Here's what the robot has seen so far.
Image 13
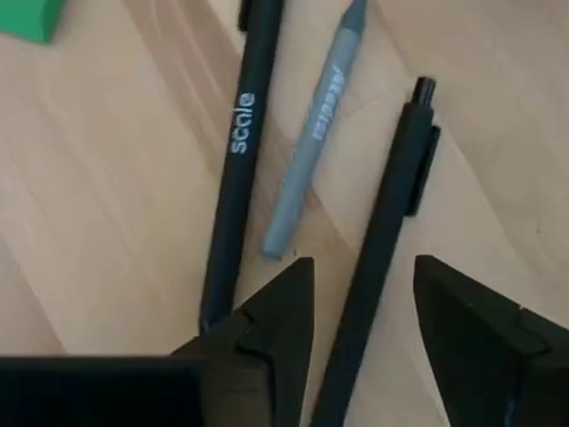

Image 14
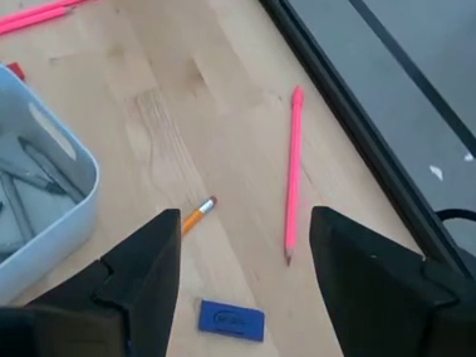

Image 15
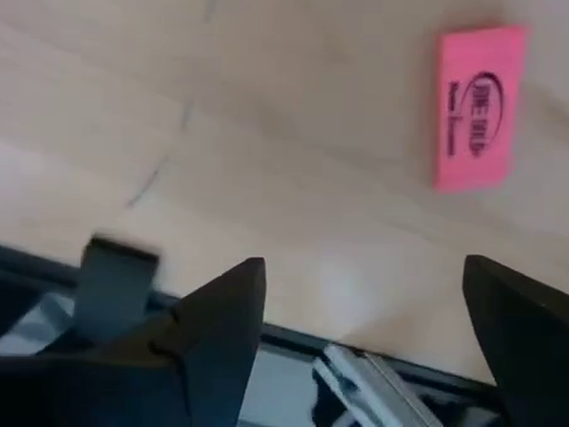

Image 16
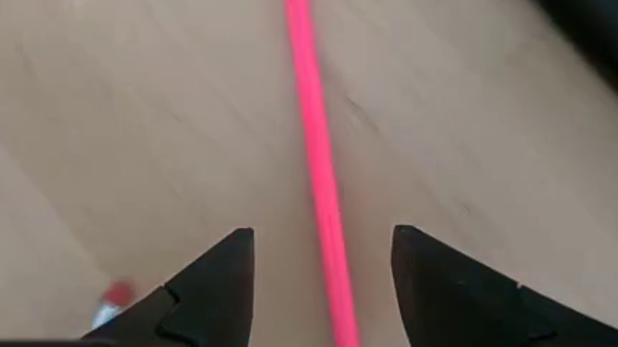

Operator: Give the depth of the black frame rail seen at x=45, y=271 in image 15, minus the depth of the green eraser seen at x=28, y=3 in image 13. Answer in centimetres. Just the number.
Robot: 3.3
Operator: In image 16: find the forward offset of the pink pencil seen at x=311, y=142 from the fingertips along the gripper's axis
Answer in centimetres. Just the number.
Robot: 4.2
